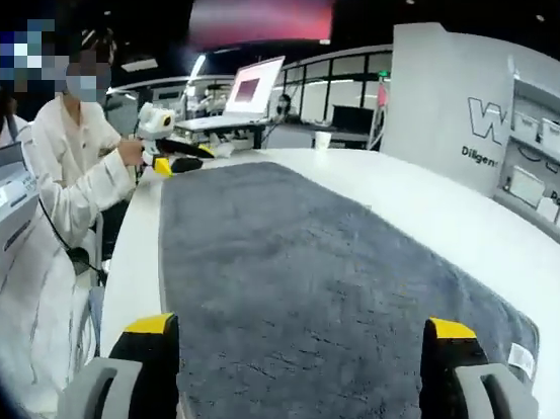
pixel x=368, y=233 camera range	30cm
the grey towel at pixel x=304, y=274 range from camera	21cm
estimated depth of pixel x=295, y=190	43cm
pixel x=436, y=104 depth	189cm
